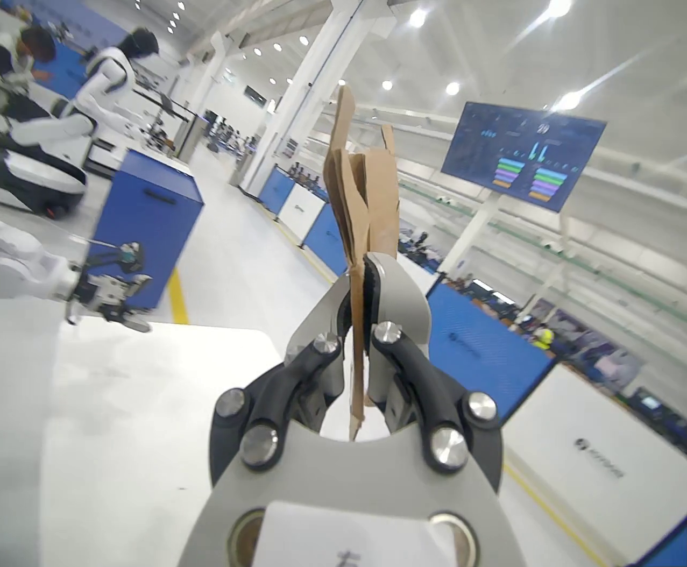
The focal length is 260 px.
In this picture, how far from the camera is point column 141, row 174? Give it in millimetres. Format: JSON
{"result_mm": 1286}

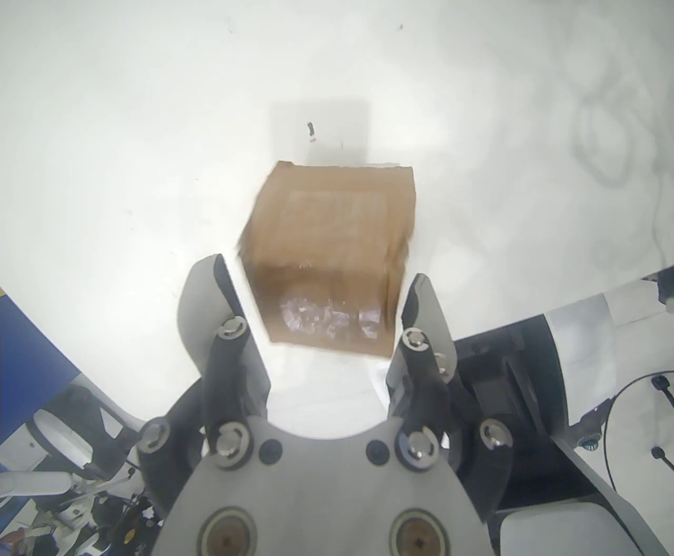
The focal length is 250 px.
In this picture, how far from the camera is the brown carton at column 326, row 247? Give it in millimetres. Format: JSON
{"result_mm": 102}

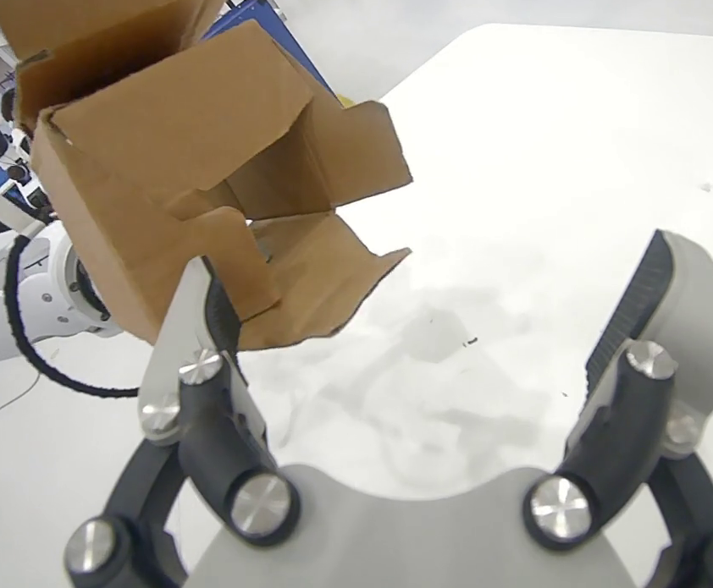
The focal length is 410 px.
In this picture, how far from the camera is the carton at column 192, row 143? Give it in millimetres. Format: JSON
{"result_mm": 151}

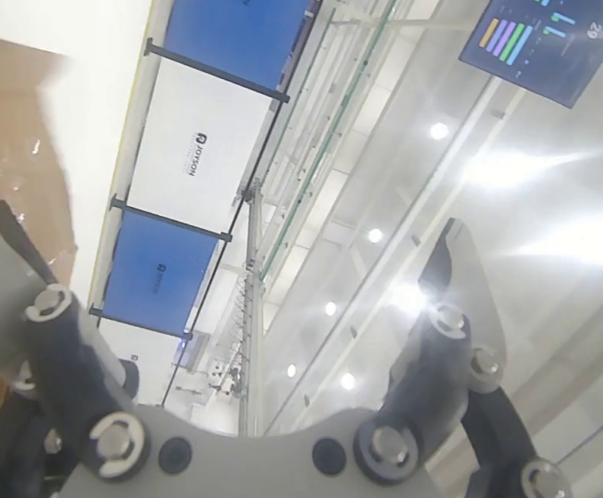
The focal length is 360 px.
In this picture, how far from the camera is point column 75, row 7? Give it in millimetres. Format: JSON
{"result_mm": 229}

